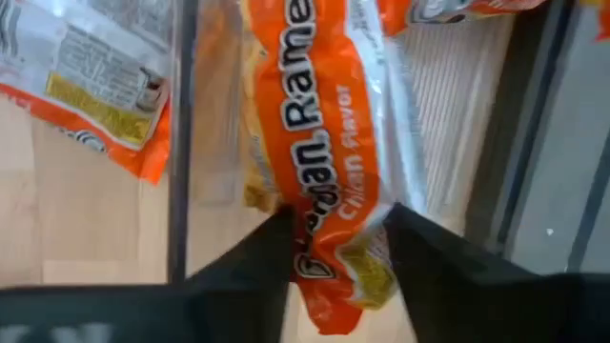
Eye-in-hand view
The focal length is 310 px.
gap fingertips the orange ramen packet at (328, 163) - 3 centimetres
